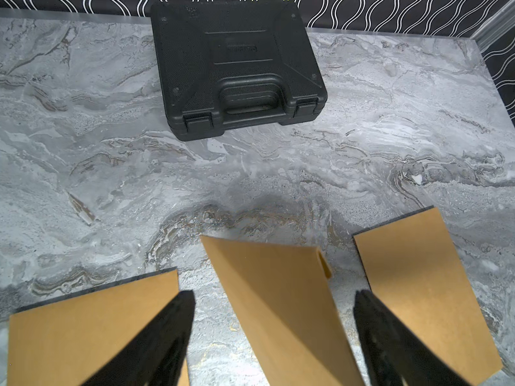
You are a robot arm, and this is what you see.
Q: In the wrist camera image, does the gripper need to move up or down to point straight at the black case at (239, 71)?
A: Up.
Q: Do we move right or left to line up with the black case at (239, 71)?
A: Left.
Q: How far is it, along the gripper's heading, from the fingertips to the black case at (239, 71)?
A: 268 millimeters.
